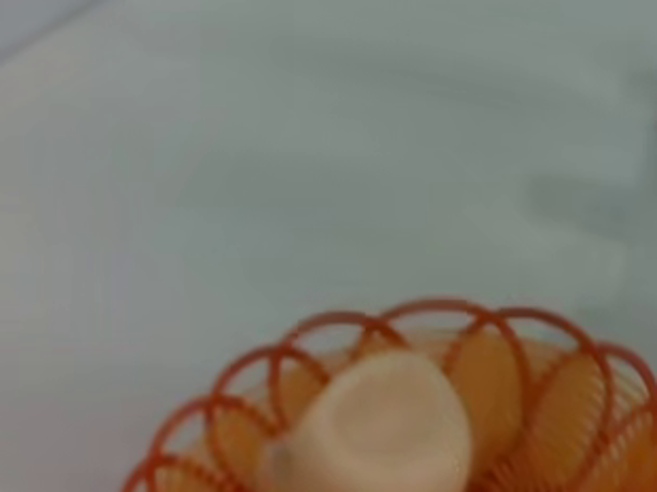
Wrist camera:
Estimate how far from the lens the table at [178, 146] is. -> Roughly 0.611 meters
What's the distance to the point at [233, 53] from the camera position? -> Roughly 0.714 meters
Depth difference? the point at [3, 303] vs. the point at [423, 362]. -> Roughly 0.101 meters
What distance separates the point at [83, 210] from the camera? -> Roughly 0.553 meters
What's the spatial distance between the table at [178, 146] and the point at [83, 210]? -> Roughly 0.073 meters
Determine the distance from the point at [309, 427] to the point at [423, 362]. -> Roughly 0.048 meters
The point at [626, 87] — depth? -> Roughly 0.706 meters
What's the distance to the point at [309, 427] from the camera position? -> Roughly 0.359 meters
